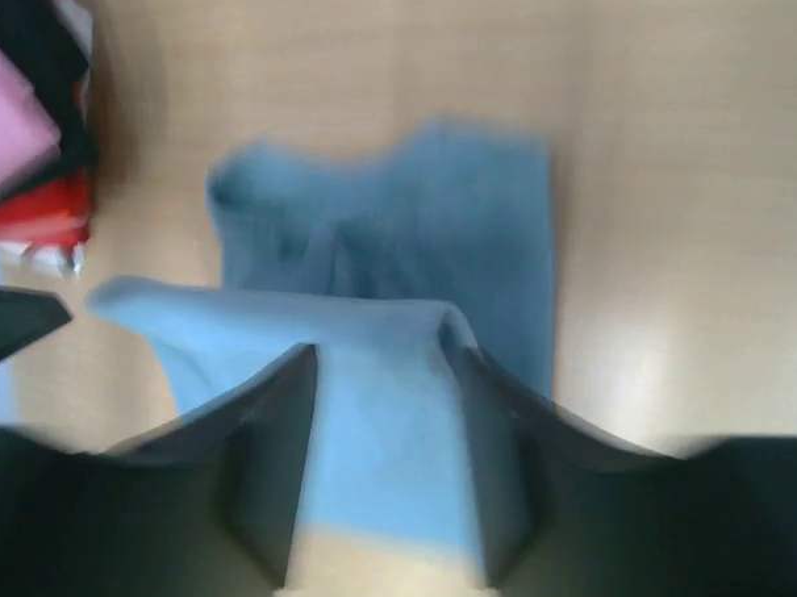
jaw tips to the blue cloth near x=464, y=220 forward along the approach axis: 13.4cm
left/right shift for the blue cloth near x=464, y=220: Right: 4.1cm
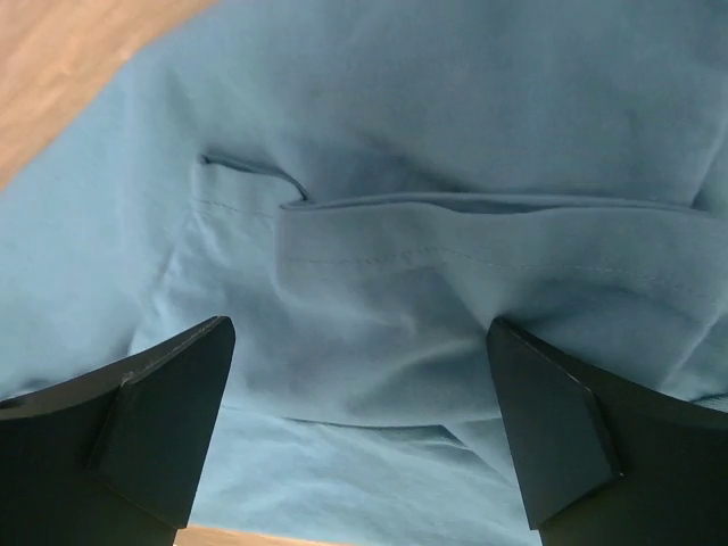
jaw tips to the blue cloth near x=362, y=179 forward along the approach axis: 3.9cm
